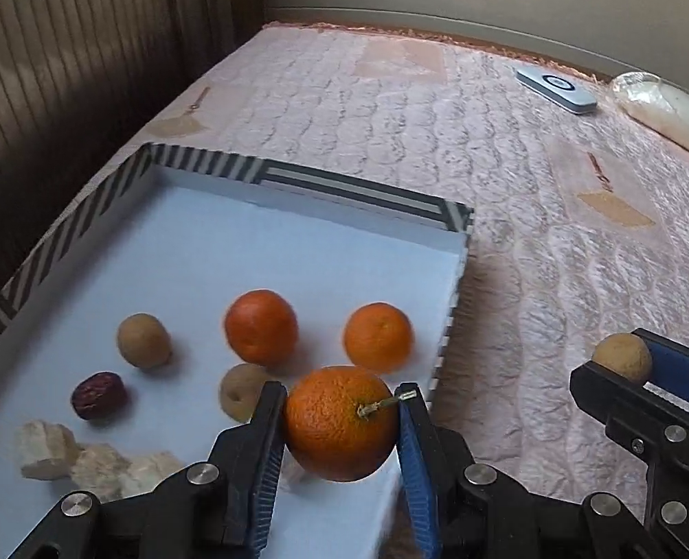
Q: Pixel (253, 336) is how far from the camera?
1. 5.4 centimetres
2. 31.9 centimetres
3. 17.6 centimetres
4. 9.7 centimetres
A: 3
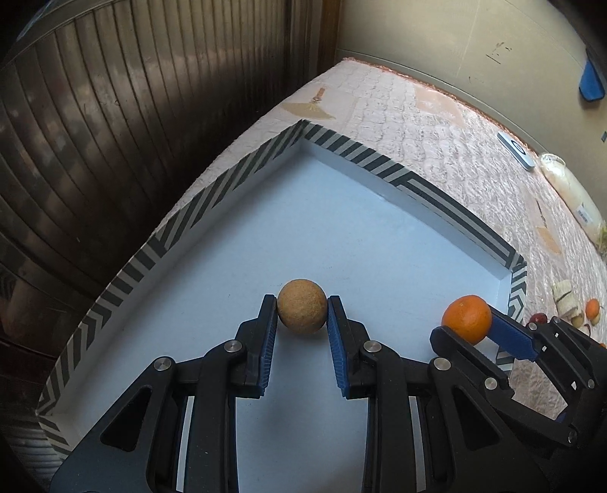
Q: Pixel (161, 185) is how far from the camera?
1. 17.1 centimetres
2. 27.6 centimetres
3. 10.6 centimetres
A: 2
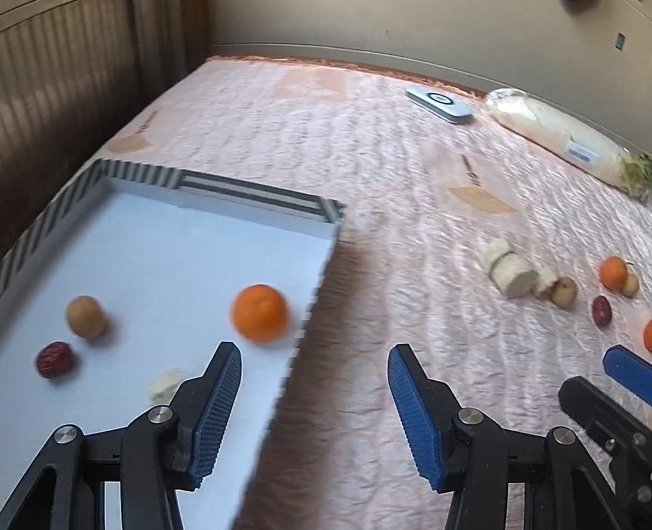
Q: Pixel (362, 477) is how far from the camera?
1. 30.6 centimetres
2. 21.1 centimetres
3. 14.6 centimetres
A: 3
